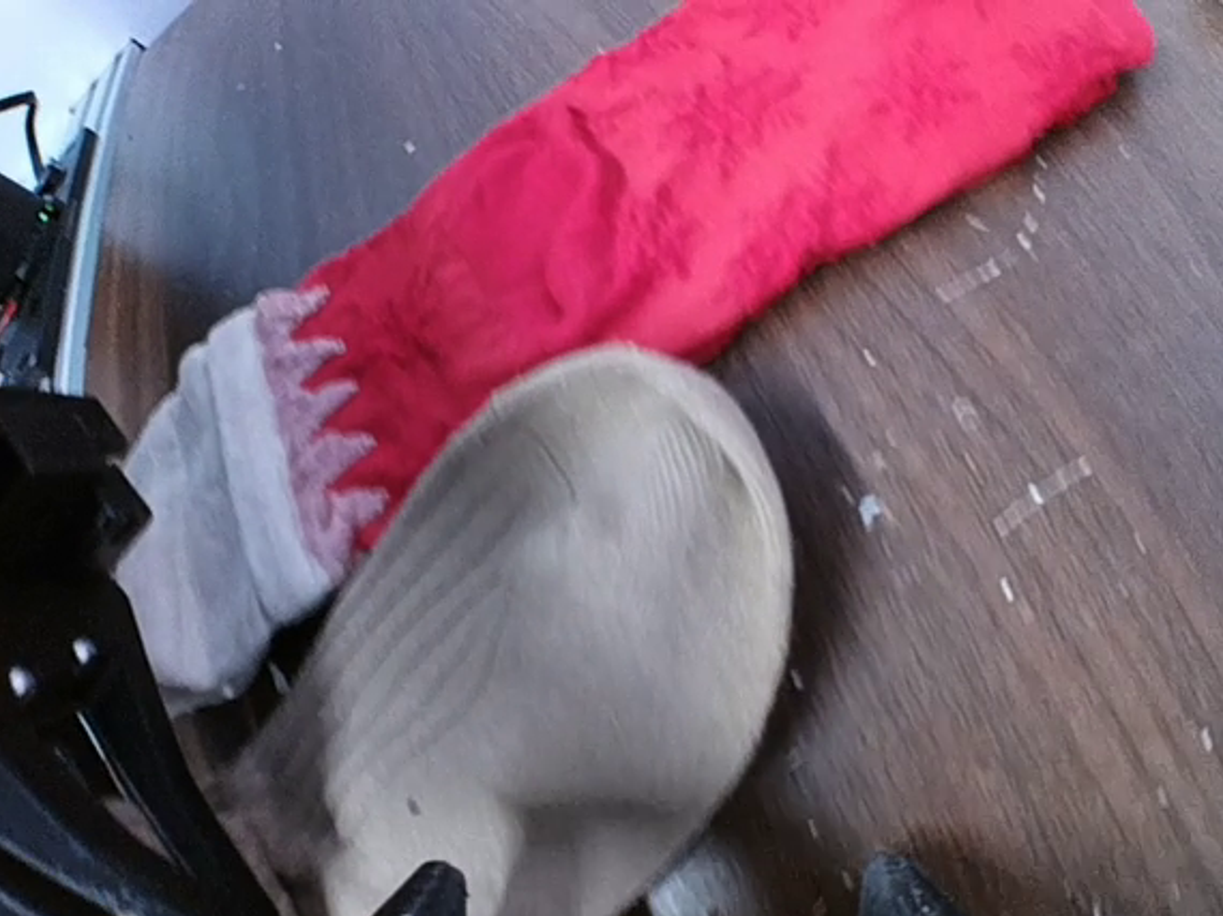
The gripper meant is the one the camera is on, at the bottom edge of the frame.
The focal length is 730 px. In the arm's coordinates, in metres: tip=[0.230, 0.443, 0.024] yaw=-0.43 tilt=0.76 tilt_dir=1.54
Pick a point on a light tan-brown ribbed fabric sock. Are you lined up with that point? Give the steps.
Light tan-brown ribbed fabric sock: at (531, 698)
Going straight down, the gripper lands at: (692, 883)
Error right in the picture ≈ -0.021 m
Error up in the picture ≈ 0.030 m
Picture right, in the arm's axes = (cos(yaw), sin(yaw)) = (cos(-0.43), sin(-0.43)) = (0.909, -0.417)
Picture up, in the arm's axes = (-sin(yaw), cos(yaw)) = (0.417, 0.909)
Move = error right × picture right + error up × picture up = -0.021 × (0.909, -0.417) + 0.030 × (0.417, 0.909) = (-0.007, 0.036) m
Target = tip + move = (0.230, 0.443) + (-0.007, 0.036) = (0.223, 0.479) m
Length of the move = √((-0.007)² + 0.036²) = 0.037 m
Lined up (within 0.02 m)? 0.037 ≥ 0.02, so no
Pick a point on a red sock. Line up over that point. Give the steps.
Red sock: at (760, 138)
Going straight down, the gripper lands at: (692, 883)
Error right in the picture ≈ 0.021 m
Error up in the picture ≈ 0.126 m
Picture right, in the arm's axes = (cos(yaw), sin(yaw)) = (cos(-0.43), sin(-0.43)) = (0.909, -0.417)
Picture up, in the arm's axes = (-sin(yaw), cos(yaw)) = (0.417, 0.909)
Move = error right × picture right + error up × picture up = 0.021 × (0.909, -0.417) + 0.126 × (0.417, 0.909) = (0.072, 0.106) m
Target = tip + move = (0.230, 0.443) + (0.072, 0.106) = (0.302, 0.549) m
Length of the move = √(0.072² + 0.106²) = 0.128 m
Lined up before moving (within 0.02 m)? 0.128 ≥ 0.02, so no
